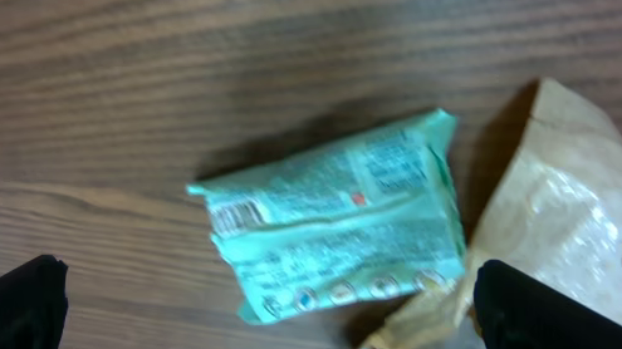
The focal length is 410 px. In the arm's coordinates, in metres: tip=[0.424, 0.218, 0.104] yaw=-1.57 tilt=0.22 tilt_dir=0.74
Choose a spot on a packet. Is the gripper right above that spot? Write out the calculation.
Packet: pixel (334, 214)
Spot straight below the gripper: (311, 157)
Gap right in the image: about 0.012 m
Gap up in the image: about -0.025 m
Image right, in the arm's axes = (cos(yaw), sin(yaw)) = (cos(-1.57), sin(-1.57)) = (0.001, -1.000)
Image up, in the arm's axes = (-sin(yaw), cos(yaw)) = (1.000, 0.001)
Move = gap right * image right + gap up * image up = 0.012 * (0.001, -1.000) + (-0.025) * (1.000, 0.001) = (-0.025, -0.012) m
Goal = tip + move = (0.424, 0.218) + (-0.025, -0.012) = (0.399, 0.206) m
Length of the move = sqrt((-0.025)^2 + (-0.012)^2) = 0.028 m
Lined up (within 0.02 m)? 0.028 >= 0.02, so no
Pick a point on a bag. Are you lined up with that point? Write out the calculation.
Bag: pixel (561, 219)
Spot straight below the gripper: (311, 157)
Gap right in the image: about 0.090 m
Gap up in the image: about -0.009 m
Image right, in the arm's axes = (cos(yaw), sin(yaw)) = (cos(-1.57), sin(-1.57)) = (0.001, -1.000)
Image up, in the arm's axes = (-sin(yaw), cos(yaw)) = (1.000, 0.001)
Move = gap right * image right + gap up * image up = 0.090 * (0.001, -1.000) + (-0.009) * (1.000, 0.001) = (-0.009, -0.090) m
Goal = tip + move = (0.424, 0.218) + (-0.009, -0.090) = (0.415, 0.128) m
Length of the move = sqrt((-0.009)^2 + (-0.090)^2) = 0.090 m
Lined up (within 0.02 m)? 0.090 >= 0.02, so no
